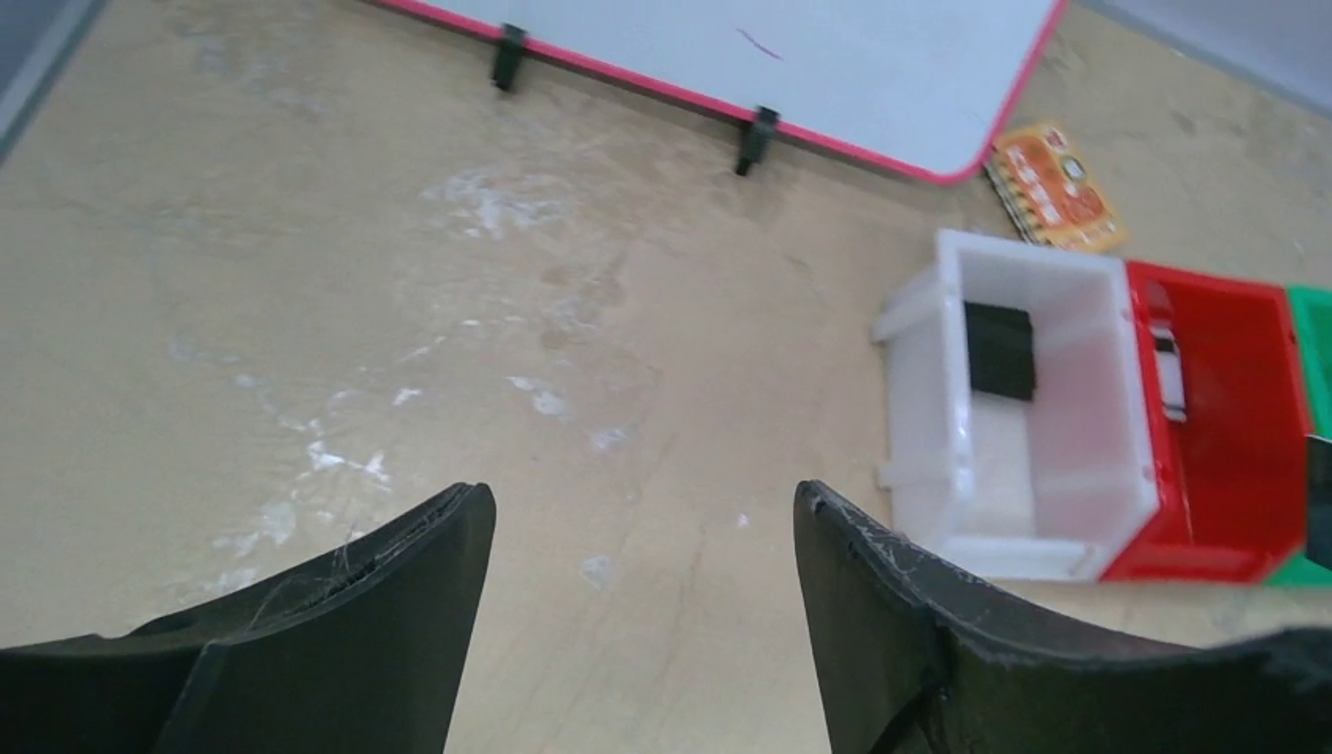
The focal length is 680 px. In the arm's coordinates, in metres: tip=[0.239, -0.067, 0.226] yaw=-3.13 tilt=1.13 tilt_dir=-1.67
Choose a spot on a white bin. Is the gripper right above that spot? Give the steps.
White bin: at (1020, 478)
Where the gripper would land: (559, 546)
Offset right in the picture ≈ 0.285 m
Offset up in the picture ≈ 0.046 m
Picture right, in the arm's axes = (cos(yaw), sin(yaw)) = (cos(-3.13), sin(-3.13)) = (-1.000, -0.012)
Picture up, in the arm's axes = (-sin(yaw), cos(yaw)) = (0.012, -1.000)
Move = offset right × picture right + offset up × picture up = 0.285 × (-1.000, -0.012) + 0.046 × (0.012, -1.000) = (-0.284, -0.049) m
New position = tip + move = (0.239, -0.067) + (-0.284, -0.049) = (-0.045, -0.116) m
Distance to move = √((-0.284)² + (-0.049)²) = 0.288 m
Lined up (within 0.02 m)? 0.288 ≥ 0.02, so no
